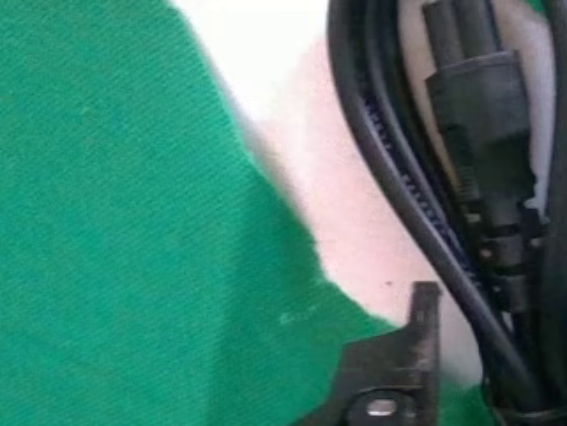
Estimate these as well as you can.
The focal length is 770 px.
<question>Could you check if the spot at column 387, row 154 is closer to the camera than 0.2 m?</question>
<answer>Yep</answer>
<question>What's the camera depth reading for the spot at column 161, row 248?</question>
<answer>Roughly 0.208 m.</answer>
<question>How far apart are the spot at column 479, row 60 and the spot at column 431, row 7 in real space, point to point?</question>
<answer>That's roughly 0.015 m.</answer>
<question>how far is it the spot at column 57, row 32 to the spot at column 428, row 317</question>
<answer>0.117 m or so.</answer>
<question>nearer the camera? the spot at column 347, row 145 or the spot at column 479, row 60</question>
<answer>Closer: the spot at column 479, row 60</answer>
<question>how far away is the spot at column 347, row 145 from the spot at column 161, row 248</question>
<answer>About 0.058 m.</answer>
